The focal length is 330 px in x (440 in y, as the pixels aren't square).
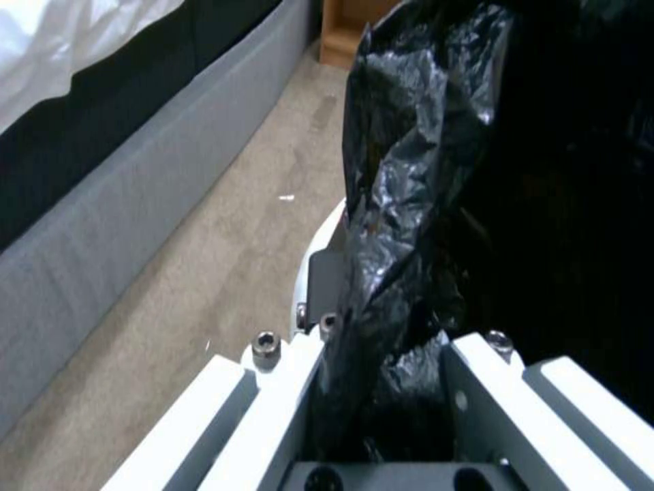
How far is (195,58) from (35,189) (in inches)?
14.03

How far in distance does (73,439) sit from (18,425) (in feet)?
0.24

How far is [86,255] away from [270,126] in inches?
22.98

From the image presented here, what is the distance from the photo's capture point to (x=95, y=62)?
41.6cm

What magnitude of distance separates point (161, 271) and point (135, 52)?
0.28 meters

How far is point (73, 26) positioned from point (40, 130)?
114 millimetres

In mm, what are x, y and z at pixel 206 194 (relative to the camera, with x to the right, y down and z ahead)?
(-272, -87, 756)

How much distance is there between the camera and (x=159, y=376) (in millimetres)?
511

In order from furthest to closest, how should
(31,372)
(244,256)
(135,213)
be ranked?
(244,256), (135,213), (31,372)

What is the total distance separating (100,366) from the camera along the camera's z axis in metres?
0.51

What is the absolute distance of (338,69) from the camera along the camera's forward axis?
1250mm

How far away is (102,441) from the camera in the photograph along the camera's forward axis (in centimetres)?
45.0

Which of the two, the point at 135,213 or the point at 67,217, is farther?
the point at 135,213

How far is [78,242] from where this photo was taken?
1.506 feet

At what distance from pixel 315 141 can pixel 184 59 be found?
15.70 inches

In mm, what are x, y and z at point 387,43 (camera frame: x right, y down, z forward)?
(19, -47, 103)

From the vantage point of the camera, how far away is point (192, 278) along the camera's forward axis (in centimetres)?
62.4

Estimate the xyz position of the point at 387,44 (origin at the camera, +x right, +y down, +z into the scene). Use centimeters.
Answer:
(1.9, -4.7, 10.3)

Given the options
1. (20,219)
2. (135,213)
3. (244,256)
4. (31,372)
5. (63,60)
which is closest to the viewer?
(63,60)

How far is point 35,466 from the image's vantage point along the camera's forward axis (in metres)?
0.42

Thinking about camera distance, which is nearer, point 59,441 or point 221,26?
point 59,441

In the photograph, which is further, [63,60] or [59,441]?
[59,441]

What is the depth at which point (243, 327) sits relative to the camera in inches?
22.76
